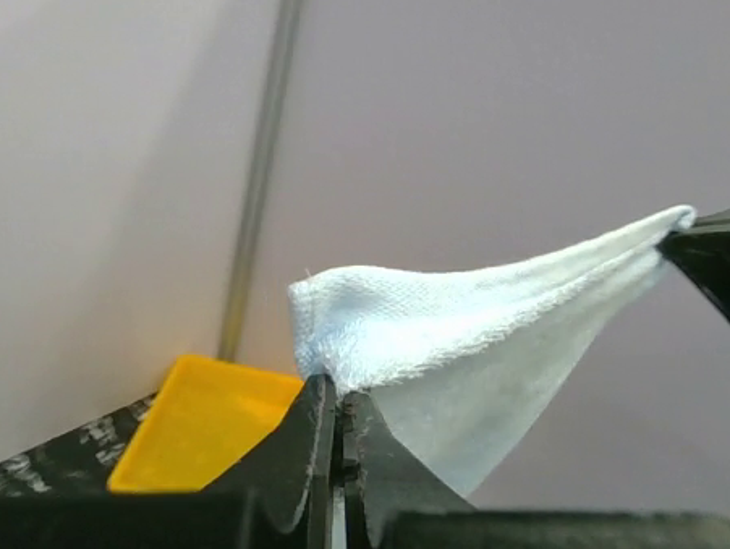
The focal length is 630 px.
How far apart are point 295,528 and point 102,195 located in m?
0.90

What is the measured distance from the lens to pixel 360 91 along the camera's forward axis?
1.00 metres

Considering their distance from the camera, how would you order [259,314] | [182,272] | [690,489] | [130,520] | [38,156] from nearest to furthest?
[130,520], [38,156], [690,489], [182,272], [259,314]

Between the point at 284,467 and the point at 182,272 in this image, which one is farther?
the point at 182,272

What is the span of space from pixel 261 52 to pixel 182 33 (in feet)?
0.55

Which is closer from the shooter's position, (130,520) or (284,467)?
(130,520)

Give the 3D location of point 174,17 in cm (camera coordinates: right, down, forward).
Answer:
(-25.4, -34.1, 84.4)

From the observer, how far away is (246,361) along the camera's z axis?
4.132 feet

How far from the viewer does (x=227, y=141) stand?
3.358 feet

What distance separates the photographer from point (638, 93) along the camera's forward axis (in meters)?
0.81

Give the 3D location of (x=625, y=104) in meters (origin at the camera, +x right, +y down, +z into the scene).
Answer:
(0.329, -0.214, 0.817)

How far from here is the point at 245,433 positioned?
105.1 cm

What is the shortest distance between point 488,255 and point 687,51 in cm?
35.9

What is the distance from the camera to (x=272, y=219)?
114.1 cm

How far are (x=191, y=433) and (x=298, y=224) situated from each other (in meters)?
0.40

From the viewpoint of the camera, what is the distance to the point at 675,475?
2.861 feet

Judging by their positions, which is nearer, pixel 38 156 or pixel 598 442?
pixel 38 156

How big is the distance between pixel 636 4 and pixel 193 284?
785mm

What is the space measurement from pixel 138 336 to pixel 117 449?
0.627 feet

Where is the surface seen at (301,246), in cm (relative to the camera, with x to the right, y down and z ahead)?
(-11.3, -4.8, 112.5)

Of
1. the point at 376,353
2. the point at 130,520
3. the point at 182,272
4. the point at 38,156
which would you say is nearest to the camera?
the point at 130,520

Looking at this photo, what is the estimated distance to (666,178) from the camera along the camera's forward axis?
2.658ft

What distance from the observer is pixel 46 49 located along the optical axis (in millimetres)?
715
